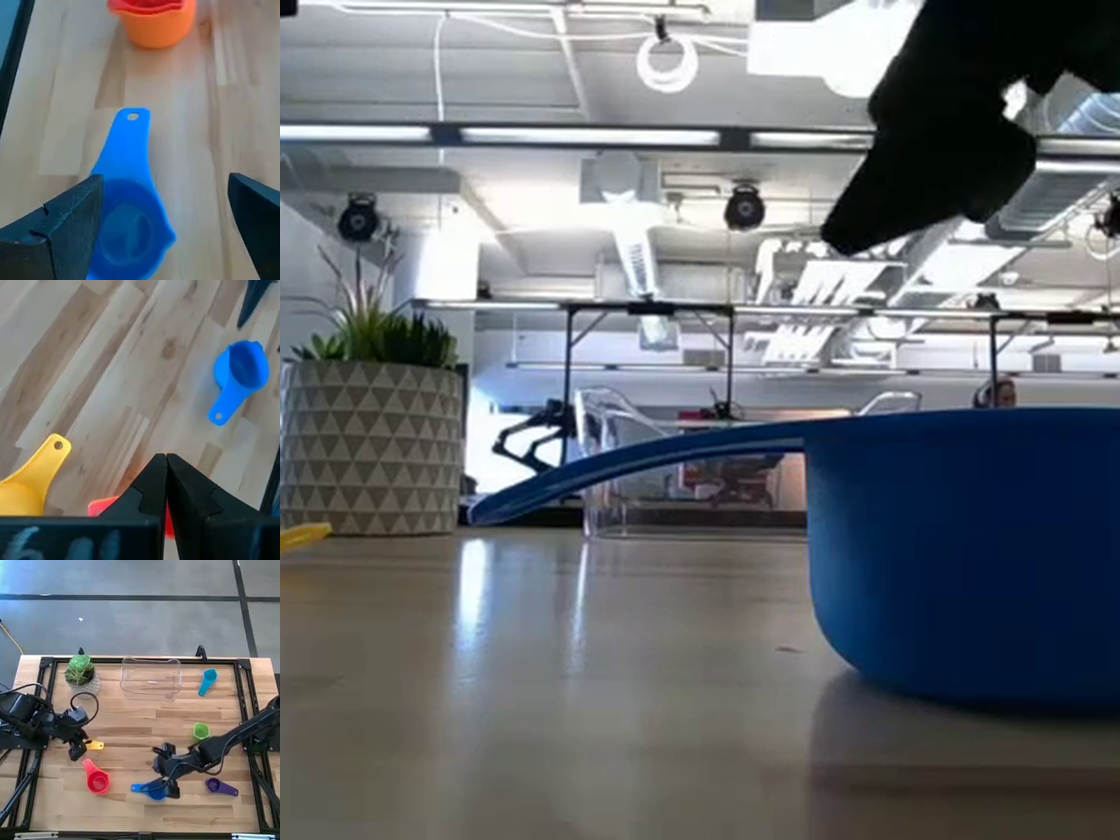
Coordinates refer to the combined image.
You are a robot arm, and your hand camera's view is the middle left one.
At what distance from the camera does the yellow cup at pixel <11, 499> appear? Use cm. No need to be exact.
Approximately 25 centimeters
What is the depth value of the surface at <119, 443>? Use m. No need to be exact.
Approximately 0.33 meters
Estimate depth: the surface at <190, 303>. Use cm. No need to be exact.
Approximately 41 centimeters
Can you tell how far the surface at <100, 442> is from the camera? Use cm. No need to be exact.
Approximately 32 centimeters
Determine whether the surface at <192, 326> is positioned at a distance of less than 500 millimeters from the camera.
Yes
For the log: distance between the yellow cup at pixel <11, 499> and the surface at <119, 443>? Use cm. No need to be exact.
Approximately 14 centimeters
